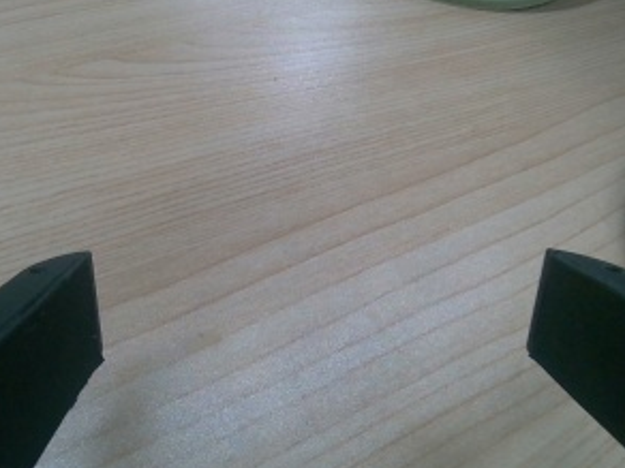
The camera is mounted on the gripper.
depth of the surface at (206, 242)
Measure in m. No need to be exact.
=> roughly 0.14 metres
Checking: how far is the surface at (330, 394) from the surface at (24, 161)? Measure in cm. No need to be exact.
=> roughly 12 centimetres
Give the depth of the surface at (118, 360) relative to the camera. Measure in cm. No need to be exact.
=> roughly 11 centimetres
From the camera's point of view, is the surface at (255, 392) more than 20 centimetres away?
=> nope
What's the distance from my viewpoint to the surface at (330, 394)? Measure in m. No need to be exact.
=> roughly 0.12 metres
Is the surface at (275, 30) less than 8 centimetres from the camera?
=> nope
